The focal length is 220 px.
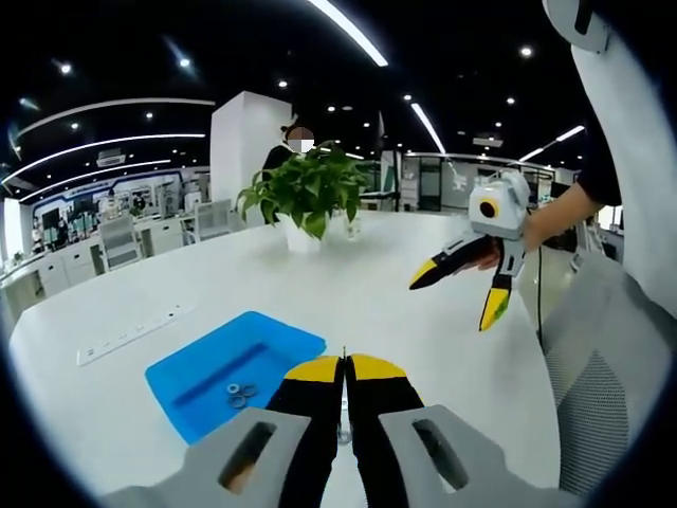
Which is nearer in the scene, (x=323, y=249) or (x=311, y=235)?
(x=311, y=235)

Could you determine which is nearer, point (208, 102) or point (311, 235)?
point (311, 235)

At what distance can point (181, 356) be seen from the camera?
6.83 inches

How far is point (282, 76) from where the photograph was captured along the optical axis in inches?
98.99

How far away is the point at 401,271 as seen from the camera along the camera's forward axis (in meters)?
0.536

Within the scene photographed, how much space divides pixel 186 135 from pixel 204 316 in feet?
17.759

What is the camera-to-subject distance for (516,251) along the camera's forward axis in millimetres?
214

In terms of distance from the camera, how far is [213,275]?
1.668 ft

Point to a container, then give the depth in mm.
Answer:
(242,392), 189 mm

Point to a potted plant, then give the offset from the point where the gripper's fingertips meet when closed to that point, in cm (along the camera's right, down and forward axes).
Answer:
(306, 191), offset (-10.2, -22.9, 45.9)

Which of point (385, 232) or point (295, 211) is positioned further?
point (385, 232)

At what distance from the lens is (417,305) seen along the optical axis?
37.5 cm

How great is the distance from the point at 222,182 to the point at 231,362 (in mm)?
3571

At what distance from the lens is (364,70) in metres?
2.490

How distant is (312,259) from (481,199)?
0.478 m

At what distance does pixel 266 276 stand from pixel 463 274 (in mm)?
482

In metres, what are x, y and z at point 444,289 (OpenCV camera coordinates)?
(0.212, 0.072, 0.429)

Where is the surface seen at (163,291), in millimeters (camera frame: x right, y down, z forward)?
(-432, 88, 404)

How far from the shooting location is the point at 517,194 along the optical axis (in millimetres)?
205
